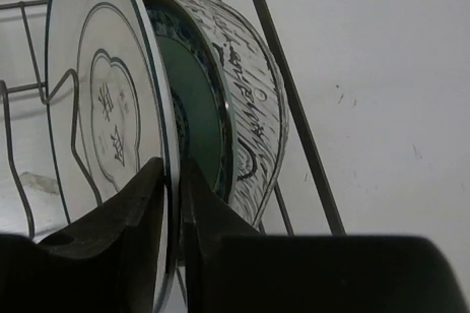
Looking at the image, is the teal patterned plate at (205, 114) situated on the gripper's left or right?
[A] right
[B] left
[A]
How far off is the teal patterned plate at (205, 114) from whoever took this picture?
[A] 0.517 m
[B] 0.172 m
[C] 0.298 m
[B]
